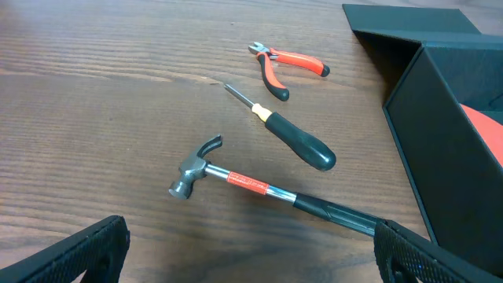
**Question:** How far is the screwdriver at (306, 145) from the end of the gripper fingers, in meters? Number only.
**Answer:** 0.148

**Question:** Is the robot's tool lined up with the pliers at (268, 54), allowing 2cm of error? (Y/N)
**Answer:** N

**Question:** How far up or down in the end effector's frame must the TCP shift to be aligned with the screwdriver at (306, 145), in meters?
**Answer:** 0.033 down

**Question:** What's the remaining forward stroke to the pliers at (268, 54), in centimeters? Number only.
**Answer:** 26.8

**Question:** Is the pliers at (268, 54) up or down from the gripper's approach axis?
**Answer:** up

